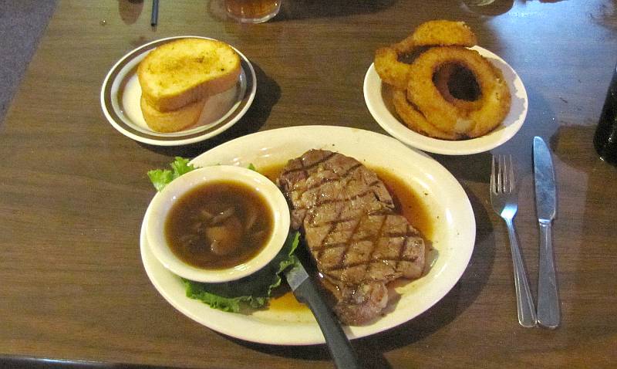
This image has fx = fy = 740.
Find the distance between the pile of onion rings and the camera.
about 75.7 centimetres
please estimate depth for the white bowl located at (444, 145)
about 72.4 centimetres
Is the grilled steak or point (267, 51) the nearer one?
the grilled steak
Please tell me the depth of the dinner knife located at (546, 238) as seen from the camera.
about 69.6 centimetres
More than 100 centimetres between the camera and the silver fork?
no
